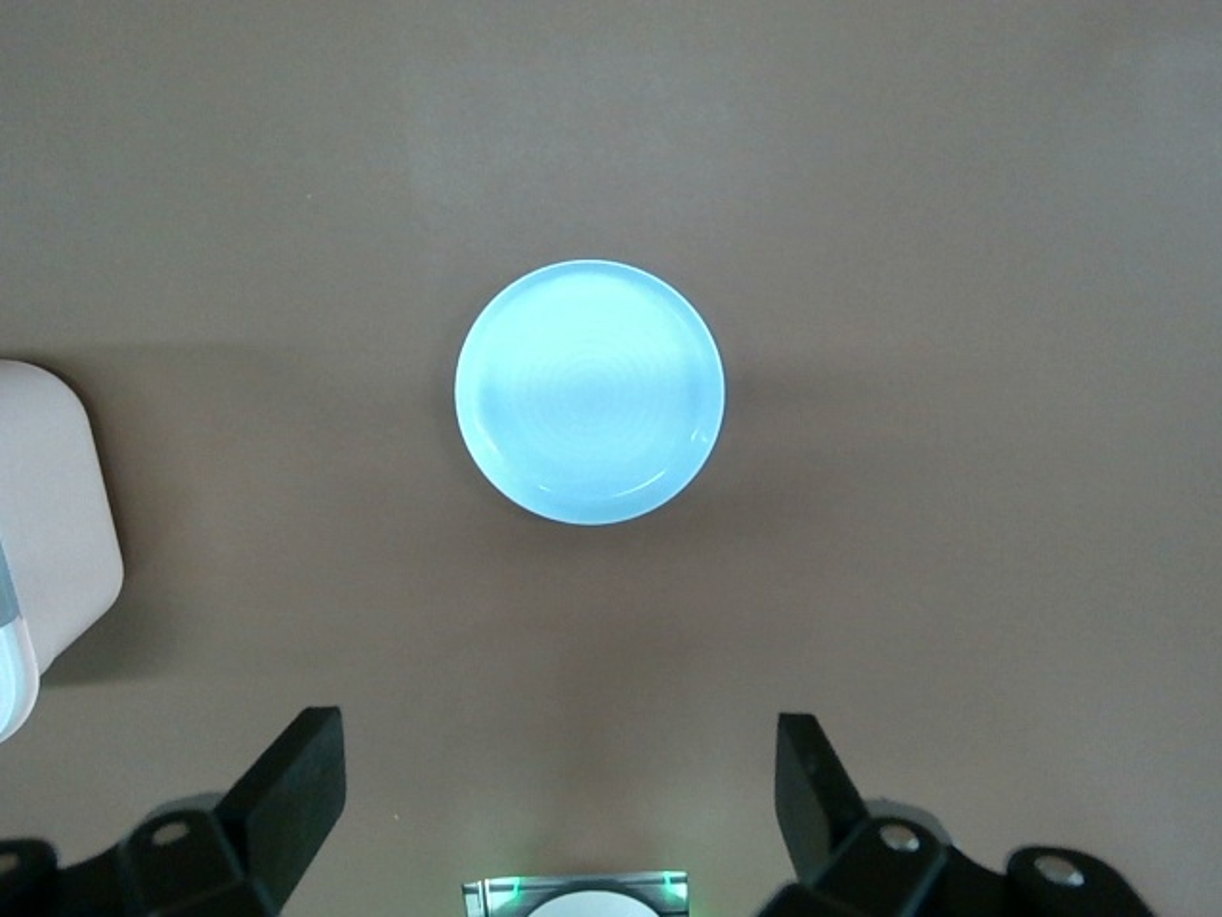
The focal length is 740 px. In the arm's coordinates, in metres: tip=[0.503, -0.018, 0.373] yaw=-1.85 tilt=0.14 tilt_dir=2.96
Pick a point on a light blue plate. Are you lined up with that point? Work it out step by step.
Light blue plate: pixel (587, 383)
Going straight down, the gripper lands at: (587, 414)
Error right in the picture ≈ 0.001 m
Error up in the picture ≈ 0.023 m
Picture right, in the arm's axes = (cos(yaw), sin(yaw)) = (cos(-1.85), sin(-1.85)) = (-0.276, -0.961)
Picture up, in the arm's axes = (-sin(yaw), cos(yaw)) = (0.961, -0.276)
Move = error right × picture right + error up × picture up = 0.001 × (-0.276, -0.961) + 0.023 × (0.961, -0.276) = (0.022, -0.007) m
Target = tip + move = (0.503, -0.018) + (0.022, -0.007) = (0.525, -0.025) m
Length of the move = √(0.022² + (-0.007)²) = 0.023 m
Lined up (within 0.02 m)? 0.023 ≥ 0.02, so no
